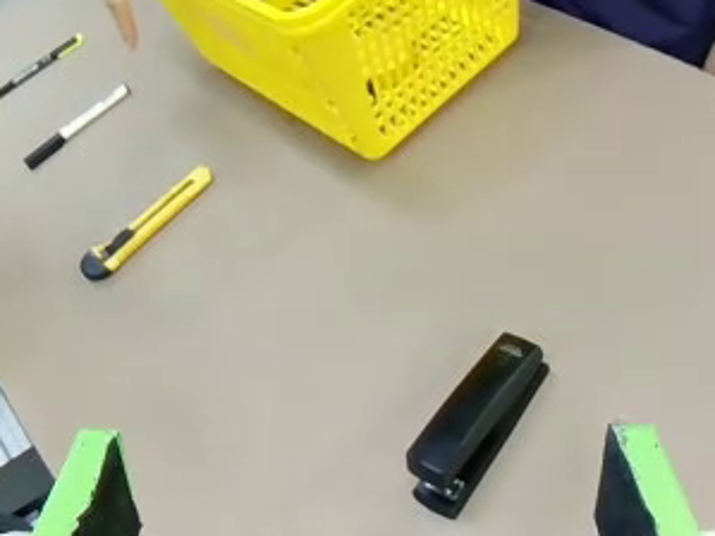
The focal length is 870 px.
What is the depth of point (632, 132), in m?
0.665
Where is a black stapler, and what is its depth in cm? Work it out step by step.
Location: (479, 417)
Opposite edges: (422, 501), (525, 340)
Size in pixels = sqrt((525 - 422)^2 + (501 - 340)^2) = 191 px
Real size: about 12.0 cm
Depth = focal length * real size / size in pixels = 870 * 12.0 / 191 = 54.7 cm
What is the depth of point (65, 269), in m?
0.761
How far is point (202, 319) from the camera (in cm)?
67.2
